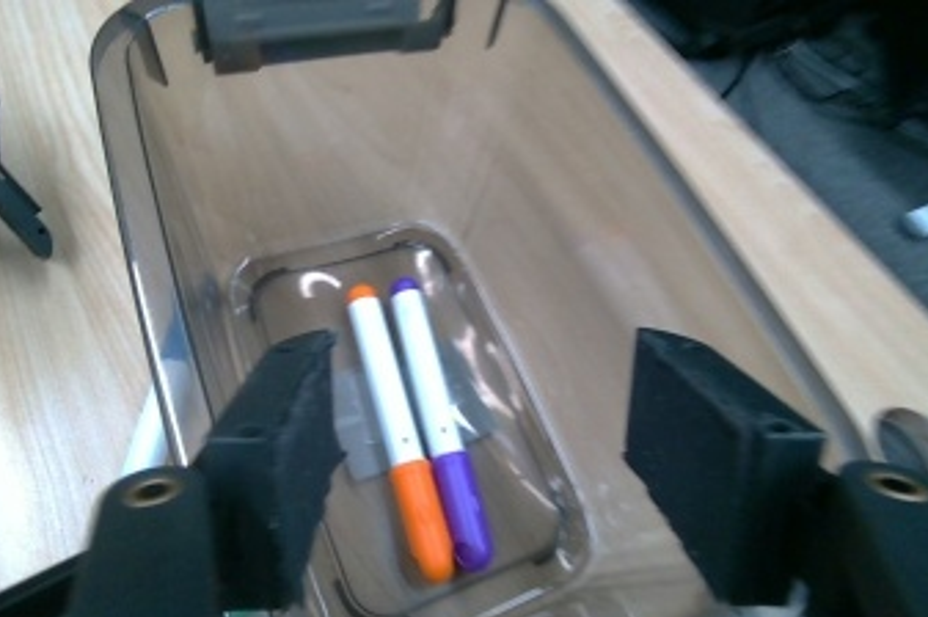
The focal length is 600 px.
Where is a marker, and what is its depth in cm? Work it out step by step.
Position in the image: (455, 475)
Endpoints: (403, 278), (479, 569)
Span in the image = √((479 − 403)² + (569 − 278)²) = 301 px
Real span ≈ 13.3 cm
Depth = focal length × real span / span in the image = 600 × 13.3 / 301 = 26.5 cm
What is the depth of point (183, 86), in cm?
21.0
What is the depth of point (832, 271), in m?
0.364
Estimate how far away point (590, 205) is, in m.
0.230
